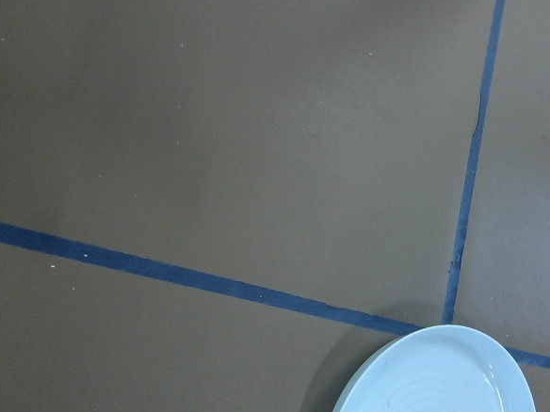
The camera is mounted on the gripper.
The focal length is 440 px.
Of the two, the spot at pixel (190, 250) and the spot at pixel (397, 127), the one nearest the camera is the spot at pixel (190, 250).
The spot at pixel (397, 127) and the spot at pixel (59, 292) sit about 9.6 inches from each other.
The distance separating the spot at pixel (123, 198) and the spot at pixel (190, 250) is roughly 1.9 inches.
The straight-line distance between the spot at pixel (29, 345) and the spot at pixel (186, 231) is 3.9 inches.
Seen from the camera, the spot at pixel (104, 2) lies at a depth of 9.7 inches.
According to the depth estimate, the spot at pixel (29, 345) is 8.8 inches from the camera.
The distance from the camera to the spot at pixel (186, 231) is 10.1 inches.
